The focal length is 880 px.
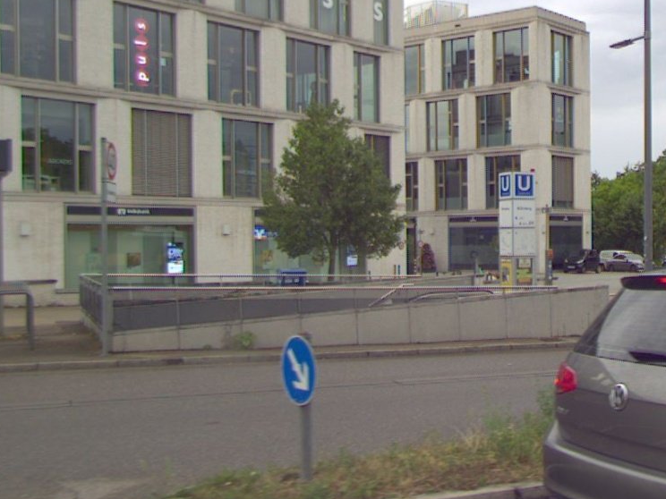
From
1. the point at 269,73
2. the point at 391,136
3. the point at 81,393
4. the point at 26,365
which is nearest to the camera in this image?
the point at 81,393

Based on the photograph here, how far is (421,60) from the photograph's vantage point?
60.8 meters

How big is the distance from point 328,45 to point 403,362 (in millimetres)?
32529

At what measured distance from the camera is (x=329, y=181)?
3066 centimetres

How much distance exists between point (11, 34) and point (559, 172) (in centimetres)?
3552

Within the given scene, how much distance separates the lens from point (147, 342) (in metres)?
14.6

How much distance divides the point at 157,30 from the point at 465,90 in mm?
26044

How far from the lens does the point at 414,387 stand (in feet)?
35.1

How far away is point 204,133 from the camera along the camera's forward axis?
3883cm

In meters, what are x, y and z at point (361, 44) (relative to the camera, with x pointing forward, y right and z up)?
(45.10, 1.53, 10.03)

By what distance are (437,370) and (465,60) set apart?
4914 cm

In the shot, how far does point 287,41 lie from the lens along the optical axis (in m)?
42.3

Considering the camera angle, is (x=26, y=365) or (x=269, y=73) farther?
(x=269, y=73)

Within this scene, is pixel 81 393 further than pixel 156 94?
No

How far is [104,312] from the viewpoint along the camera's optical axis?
47.9 feet

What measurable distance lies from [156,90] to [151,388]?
27.8 meters

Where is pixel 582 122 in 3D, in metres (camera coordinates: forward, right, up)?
(58.57, 17.13, 8.40)

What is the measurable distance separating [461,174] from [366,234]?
29.8 metres

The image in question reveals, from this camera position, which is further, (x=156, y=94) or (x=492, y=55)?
(x=492, y=55)

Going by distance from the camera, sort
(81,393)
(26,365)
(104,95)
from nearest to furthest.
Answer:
1. (81,393)
2. (26,365)
3. (104,95)

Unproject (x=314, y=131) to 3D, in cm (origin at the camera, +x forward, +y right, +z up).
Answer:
(2947, -53, 371)

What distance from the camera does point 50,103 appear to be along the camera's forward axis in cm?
3619

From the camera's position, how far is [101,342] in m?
14.5
